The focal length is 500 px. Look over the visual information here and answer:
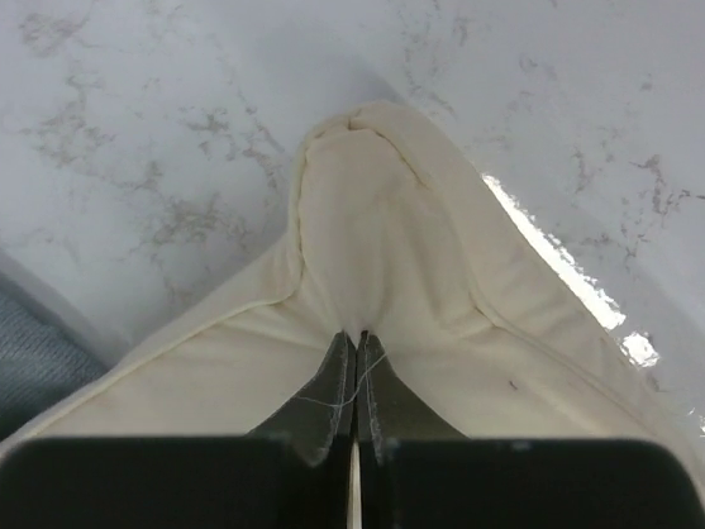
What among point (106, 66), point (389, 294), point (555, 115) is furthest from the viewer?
point (106, 66)

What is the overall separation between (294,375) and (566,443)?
17.4 cm

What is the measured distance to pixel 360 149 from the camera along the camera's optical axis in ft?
0.608

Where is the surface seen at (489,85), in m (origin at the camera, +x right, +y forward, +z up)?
(0.056, 0.202, 0.073)

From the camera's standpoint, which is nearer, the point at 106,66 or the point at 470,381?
the point at 470,381

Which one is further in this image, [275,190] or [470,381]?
[275,190]

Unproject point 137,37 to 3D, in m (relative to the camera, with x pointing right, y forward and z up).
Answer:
(-0.094, 0.220, 0.100)

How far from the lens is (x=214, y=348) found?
0.214 m

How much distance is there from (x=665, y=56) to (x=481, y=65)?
0.070 metres

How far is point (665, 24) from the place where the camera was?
0.614 feet

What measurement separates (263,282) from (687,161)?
181mm

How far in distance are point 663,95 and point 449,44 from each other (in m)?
0.087

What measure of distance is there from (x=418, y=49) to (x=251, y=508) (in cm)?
20.3

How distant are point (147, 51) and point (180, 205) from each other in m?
0.068

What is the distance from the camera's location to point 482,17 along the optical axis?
19.7cm

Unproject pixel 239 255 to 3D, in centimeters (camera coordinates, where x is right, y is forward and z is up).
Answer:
(-5.3, 23.6, 0.4)

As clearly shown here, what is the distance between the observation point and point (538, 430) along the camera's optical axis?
201 mm

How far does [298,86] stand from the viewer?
214mm

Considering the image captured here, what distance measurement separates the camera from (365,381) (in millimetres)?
105

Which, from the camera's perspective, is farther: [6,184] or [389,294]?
[6,184]

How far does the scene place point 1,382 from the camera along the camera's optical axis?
0.237 meters

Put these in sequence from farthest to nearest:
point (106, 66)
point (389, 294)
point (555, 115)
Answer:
1. point (106, 66)
2. point (555, 115)
3. point (389, 294)

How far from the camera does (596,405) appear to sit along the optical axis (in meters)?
0.210
